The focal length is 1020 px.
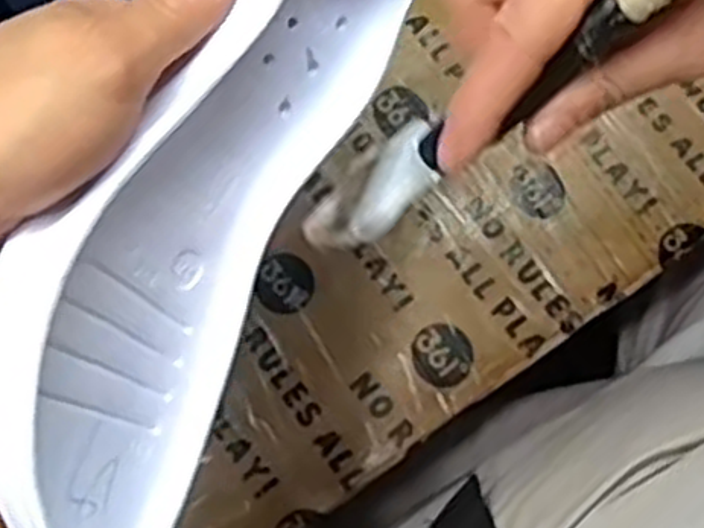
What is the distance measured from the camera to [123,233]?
344mm

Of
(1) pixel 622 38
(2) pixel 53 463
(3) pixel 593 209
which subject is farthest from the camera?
(3) pixel 593 209

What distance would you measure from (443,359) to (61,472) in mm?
260

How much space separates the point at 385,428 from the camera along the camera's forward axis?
544 millimetres

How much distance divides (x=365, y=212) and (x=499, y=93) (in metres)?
0.069

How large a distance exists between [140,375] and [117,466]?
0.031 metres

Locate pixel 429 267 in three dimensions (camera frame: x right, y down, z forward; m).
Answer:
(0.044, 0.000, 0.563)

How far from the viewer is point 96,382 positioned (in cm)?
34.5

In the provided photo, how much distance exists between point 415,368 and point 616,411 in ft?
0.375

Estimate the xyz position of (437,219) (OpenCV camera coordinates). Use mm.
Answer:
(48, -26, 567)

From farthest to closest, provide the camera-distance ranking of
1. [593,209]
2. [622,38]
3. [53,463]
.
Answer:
[593,209], [53,463], [622,38]

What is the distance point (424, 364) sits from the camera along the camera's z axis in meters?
0.550

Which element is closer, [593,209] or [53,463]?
[53,463]

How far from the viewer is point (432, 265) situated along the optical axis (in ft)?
1.846

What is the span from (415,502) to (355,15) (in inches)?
14.14

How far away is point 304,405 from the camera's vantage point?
549 millimetres

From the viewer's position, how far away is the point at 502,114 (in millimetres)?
303

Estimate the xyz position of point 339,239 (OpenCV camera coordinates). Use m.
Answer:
(-0.004, -0.009, 0.353)

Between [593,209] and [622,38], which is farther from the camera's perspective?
[593,209]

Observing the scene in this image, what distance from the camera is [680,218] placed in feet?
1.843

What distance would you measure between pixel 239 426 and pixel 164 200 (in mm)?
222

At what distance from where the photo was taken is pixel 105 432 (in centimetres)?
35.0
